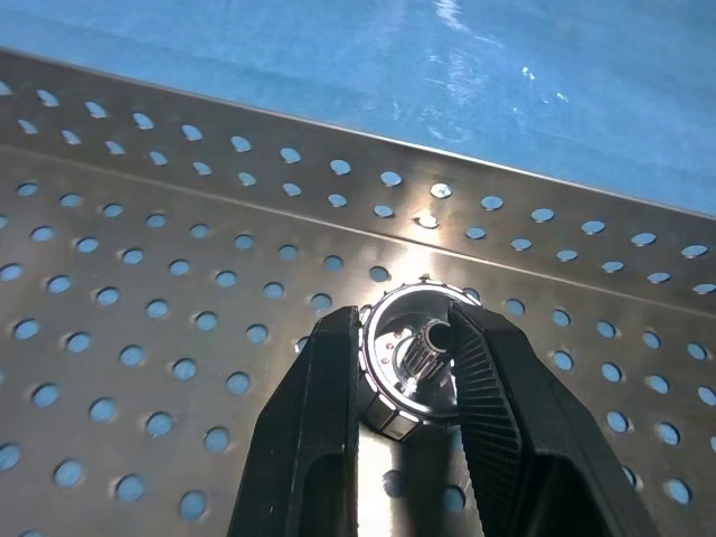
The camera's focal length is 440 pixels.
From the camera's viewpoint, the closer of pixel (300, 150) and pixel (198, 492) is pixel (198, 492).
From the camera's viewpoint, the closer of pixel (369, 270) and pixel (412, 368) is pixel (412, 368).
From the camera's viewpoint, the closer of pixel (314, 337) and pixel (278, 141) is pixel (314, 337).
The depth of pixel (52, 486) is 98mm.
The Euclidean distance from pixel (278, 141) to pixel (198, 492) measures 89mm.
